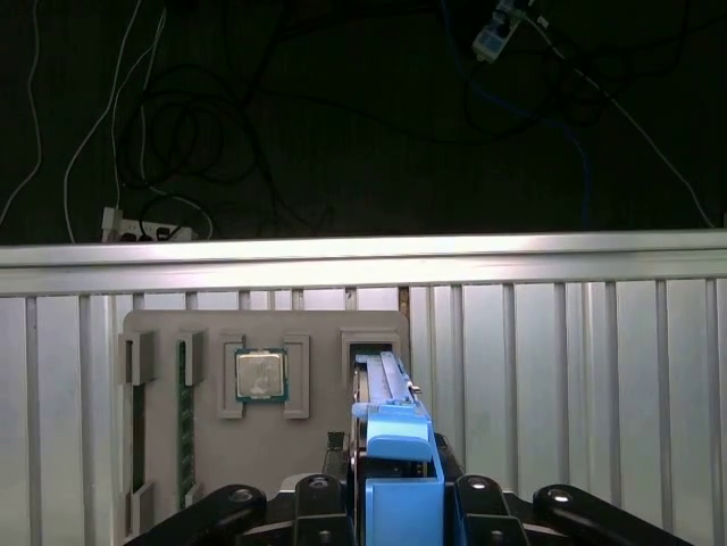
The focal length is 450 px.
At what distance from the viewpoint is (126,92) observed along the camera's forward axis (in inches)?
46.55

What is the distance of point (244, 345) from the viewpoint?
1.057 feet

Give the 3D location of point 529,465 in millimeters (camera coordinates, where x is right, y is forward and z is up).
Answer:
(128, 343, -143)

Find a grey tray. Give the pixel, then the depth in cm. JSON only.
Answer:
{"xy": [261, 455], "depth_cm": 32.7}

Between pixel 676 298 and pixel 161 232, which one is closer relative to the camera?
pixel 676 298

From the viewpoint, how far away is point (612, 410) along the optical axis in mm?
345

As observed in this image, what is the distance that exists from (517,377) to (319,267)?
17.2 cm

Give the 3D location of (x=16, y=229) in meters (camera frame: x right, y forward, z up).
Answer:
(-0.913, 1.168, 0.131)

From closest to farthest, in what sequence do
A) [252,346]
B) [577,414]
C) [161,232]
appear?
[252,346], [577,414], [161,232]

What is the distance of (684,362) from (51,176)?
139.8 centimetres

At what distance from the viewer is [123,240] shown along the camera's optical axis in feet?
3.678

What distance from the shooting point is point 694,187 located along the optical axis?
1220mm

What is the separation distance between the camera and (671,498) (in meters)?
0.345

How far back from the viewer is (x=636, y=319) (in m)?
0.346

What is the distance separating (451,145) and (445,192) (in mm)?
129

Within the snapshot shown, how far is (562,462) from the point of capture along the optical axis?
343 mm

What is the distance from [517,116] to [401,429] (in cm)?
124.4

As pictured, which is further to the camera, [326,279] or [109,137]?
[109,137]

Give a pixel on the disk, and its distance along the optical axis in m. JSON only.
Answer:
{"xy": [384, 393], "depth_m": 0.173}
